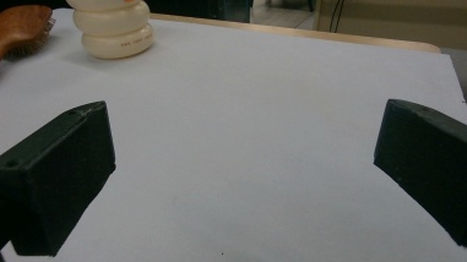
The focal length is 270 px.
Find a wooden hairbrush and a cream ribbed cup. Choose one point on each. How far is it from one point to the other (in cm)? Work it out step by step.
Wooden hairbrush: at (4, 37), depth ≈ 37.1 cm
Cream ribbed cup: at (112, 14), depth ≈ 34.1 cm
Gap across the image ≈ 16.5 cm
Depth gap = 37.1 - 34.1 = 3.0 cm
Distance = √(gap across the image² + depth gap²) = √(16.5² + 3.0²) = 16.8 cm
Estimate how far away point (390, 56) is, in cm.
33.1
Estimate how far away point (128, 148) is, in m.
0.22
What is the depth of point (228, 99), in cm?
27.2
